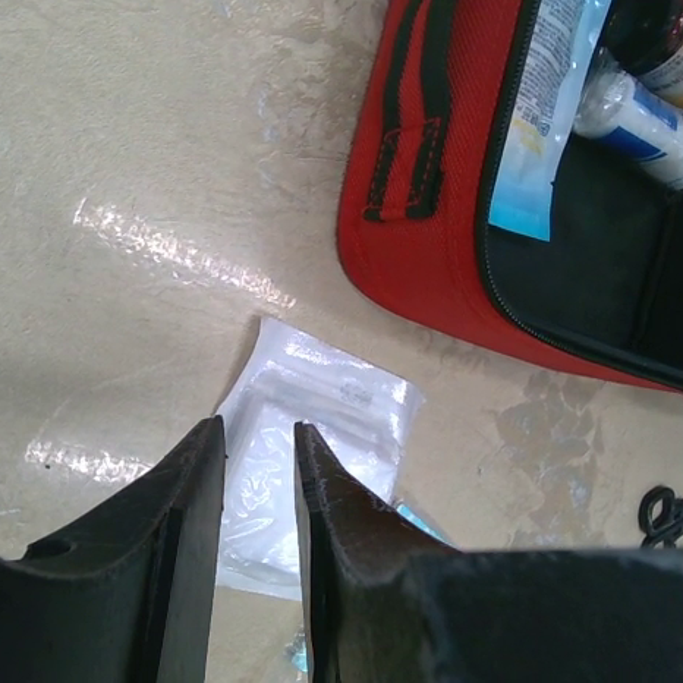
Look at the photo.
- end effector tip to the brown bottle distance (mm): 271
